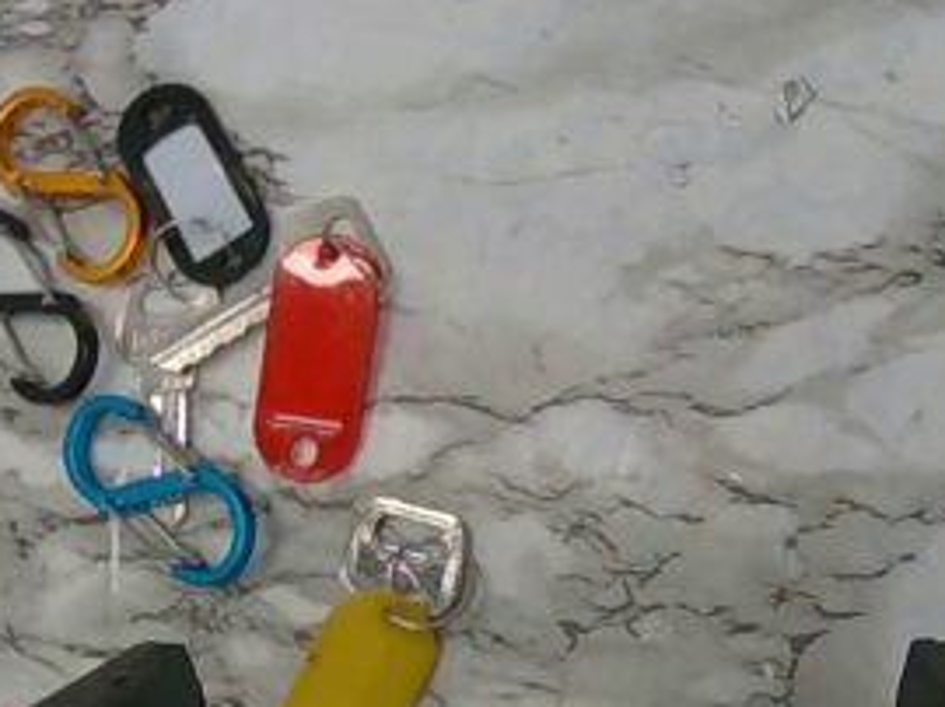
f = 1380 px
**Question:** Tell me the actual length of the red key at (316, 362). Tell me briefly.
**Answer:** around 4.8 centimetres

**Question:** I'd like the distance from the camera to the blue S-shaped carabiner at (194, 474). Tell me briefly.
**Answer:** I'd estimate 27.0 centimetres.

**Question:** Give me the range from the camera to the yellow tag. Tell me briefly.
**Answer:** 25.4 centimetres or so.

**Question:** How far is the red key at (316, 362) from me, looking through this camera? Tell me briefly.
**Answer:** 26.9 centimetres.

